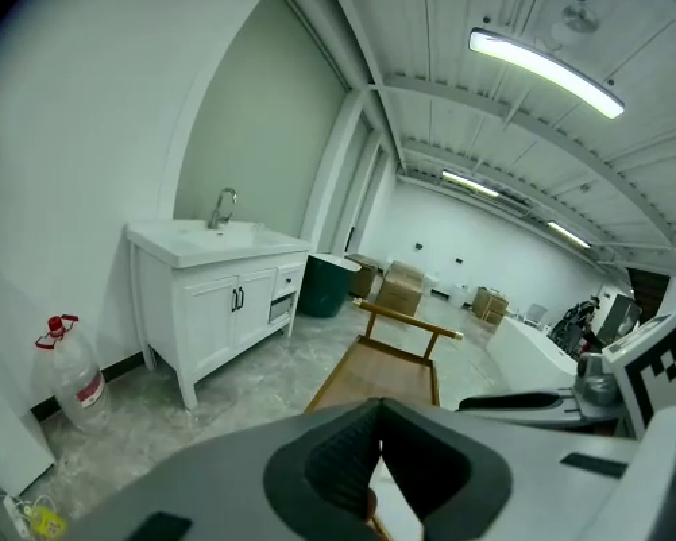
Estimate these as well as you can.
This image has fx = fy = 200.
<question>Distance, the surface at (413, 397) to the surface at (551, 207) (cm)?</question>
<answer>456.8 centimetres</answer>
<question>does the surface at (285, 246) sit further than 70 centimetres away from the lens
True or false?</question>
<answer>true</answer>
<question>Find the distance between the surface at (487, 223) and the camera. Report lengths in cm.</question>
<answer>405.8 centimetres</answer>
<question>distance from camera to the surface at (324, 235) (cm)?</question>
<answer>307.2 centimetres</answer>
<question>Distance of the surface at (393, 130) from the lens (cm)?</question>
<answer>295.7 centimetres</answer>
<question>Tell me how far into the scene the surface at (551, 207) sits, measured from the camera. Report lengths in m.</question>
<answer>2.545 metres</answer>
